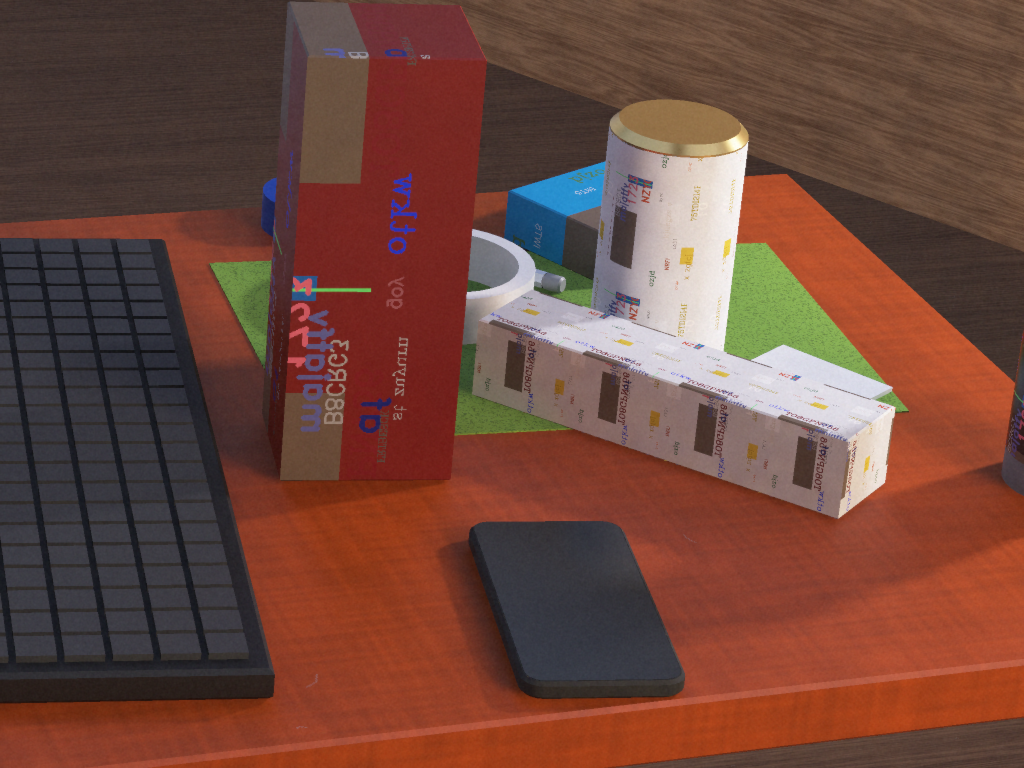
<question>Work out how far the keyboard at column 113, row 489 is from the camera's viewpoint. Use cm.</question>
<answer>About 161 cm from the camera.</answer>
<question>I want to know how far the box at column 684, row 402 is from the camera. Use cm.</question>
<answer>170 cm, roughly.</answer>
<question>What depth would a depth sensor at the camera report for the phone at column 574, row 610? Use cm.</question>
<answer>It's roughly 157 cm from the lens.</answer>
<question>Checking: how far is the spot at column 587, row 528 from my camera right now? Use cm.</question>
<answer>I'd say 164 cm.</answer>
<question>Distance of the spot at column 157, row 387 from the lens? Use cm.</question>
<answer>Somewhere near 171 cm.</answer>
